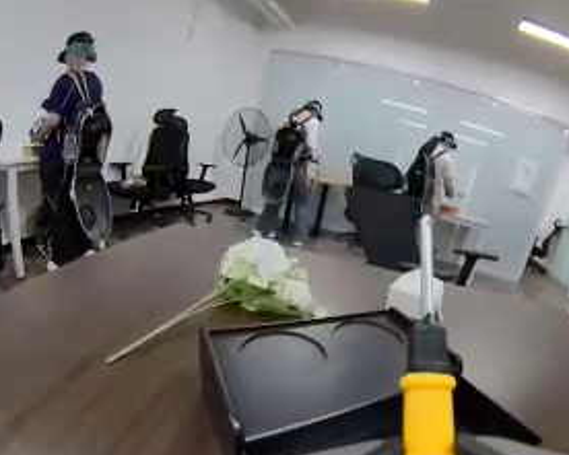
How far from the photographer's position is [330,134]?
412.2 centimetres

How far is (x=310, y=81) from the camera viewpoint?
4213mm

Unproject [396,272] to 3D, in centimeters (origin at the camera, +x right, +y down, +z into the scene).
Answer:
(28.6, 11.5, 77.5)

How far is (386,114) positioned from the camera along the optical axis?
3.799 m

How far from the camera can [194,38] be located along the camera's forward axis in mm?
3524

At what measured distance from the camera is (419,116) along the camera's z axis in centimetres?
362.1

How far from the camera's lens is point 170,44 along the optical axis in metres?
3.271

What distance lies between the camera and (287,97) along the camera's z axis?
4366 mm

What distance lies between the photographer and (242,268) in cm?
49.2

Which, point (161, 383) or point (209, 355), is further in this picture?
point (161, 383)

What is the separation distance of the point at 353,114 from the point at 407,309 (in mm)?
3860

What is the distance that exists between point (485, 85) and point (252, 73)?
122.95 inches

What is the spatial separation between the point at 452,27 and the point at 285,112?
7.852ft

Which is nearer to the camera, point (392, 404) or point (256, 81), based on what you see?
point (392, 404)

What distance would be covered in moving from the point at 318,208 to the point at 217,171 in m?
1.478

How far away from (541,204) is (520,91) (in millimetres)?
1498

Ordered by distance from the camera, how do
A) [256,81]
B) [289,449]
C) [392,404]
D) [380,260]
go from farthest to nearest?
1. [256,81]
2. [380,260]
3. [392,404]
4. [289,449]

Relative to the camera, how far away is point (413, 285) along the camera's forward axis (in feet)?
1.822

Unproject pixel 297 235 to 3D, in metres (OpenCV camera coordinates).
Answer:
(0.155, 0.096, 3.873)

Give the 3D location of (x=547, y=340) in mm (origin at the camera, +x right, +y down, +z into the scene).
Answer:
(541, 231, 466)

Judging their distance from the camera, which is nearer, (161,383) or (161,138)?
(161,383)

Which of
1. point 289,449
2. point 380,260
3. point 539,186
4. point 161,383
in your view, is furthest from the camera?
point 539,186

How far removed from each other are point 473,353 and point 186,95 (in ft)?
12.996
